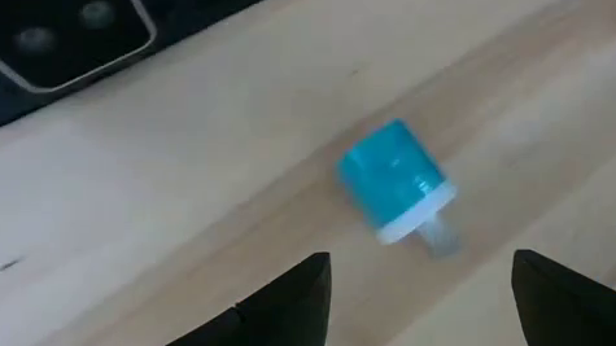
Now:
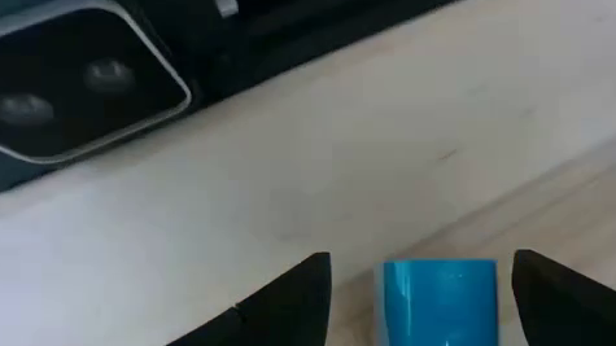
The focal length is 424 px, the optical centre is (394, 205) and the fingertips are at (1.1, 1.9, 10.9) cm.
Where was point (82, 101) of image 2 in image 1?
[80, 34]
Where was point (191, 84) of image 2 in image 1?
[153, 26]
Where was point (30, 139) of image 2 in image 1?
[38, 69]
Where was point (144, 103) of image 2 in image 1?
[121, 40]
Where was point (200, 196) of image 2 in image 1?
[169, 116]
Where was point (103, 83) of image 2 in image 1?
[93, 21]
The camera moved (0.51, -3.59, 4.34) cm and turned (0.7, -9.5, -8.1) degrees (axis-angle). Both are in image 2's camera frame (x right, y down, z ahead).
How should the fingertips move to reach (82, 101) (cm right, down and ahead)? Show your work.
Match in image 1: (80, 34)
Lens distortion: small
Corrected for the turn = (80, 34) rotated by (-0.7, 9.5, 8.1) degrees = (202, 22)
Parallax in x = 202 - 82 = 120 px
Pixels from centre = 202 - 394 = -192 px
Depth = (focal length × move right - pixels from centre × move ahead) / parallax = (424 × 0.51 - (-192) × 4.34) / 120 = (216.24 - (-833.28)) / 120 = 1049.52 / 120 = 8.7 cm
Right of the camera = (x - centre x) × depth / focal length = (82 - 394) × 8.7 / 424 = -6.4 cm
Down from the camera = (y - centre y) × depth / focal length = (101 - 205) × 8.7 / 424 = -2.1 cm
From the fingertips = (right, down, depth) - fingertips = (-6.4, -2.1, 8.7) - (1.1, 1.9, 10.9) = (-7.5, -4.0, -2.2) cm
Between the fingers? no
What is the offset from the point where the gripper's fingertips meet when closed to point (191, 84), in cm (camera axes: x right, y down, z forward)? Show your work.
Match in image 1: (153, 26)
Lens distortion: small
Corrected for the turn = (153, 26) rotated by (-0.7, 9.5, 8.1) degrees = (264, 19)
Parallax in x = 264 - 191 = 73 px
Pixels from centre = 264 - 394 = -130 px
Depth = (focal length × move right - pixels from centre × move ahead) / parallax = (424 × 0.51 - (-130) × 4.34) / 73 = (216.24 - (-564.2)) / 73 = 780.44 / 73 = 10.7 cm
Right of the camera = (x - centre x) × depth / focal length = (191 - 394) × 10.7 / 424 = -5.1 cm
Down from the camera = (y - centre y) × depth / focal length = (84 - 205) × 10.7 / 424 = -3.1 cm
From the fingertips = (right, down, depth) - fingertips = (-5.1, -3.1, 10.7) - (1.1, 1.9, 10.9) = (-6.2, -5.0, -0.2) cm
Between the fingers? no
